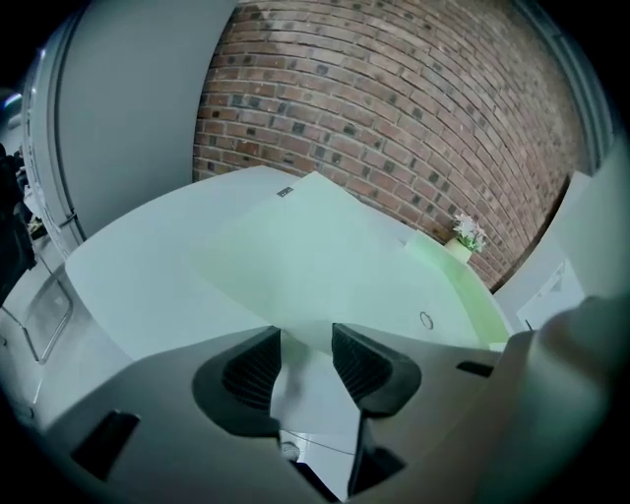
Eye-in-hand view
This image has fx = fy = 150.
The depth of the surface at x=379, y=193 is 54.4cm.
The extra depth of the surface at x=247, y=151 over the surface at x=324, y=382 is 41.1cm.
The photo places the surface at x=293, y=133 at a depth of 45.4cm.
